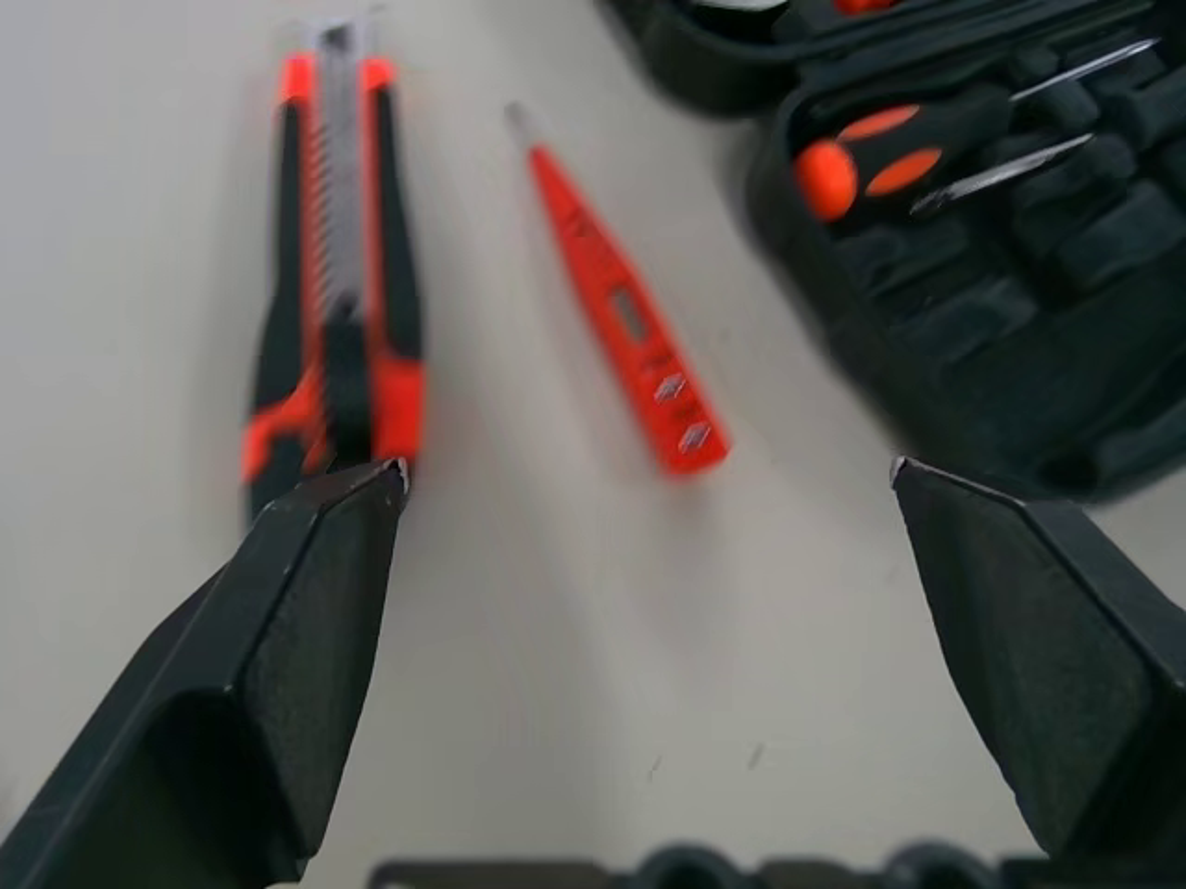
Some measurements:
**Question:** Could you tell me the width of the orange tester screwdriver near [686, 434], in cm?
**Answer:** About 1.7 cm.

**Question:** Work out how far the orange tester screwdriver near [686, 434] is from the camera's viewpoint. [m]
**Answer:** About 0.179 m.

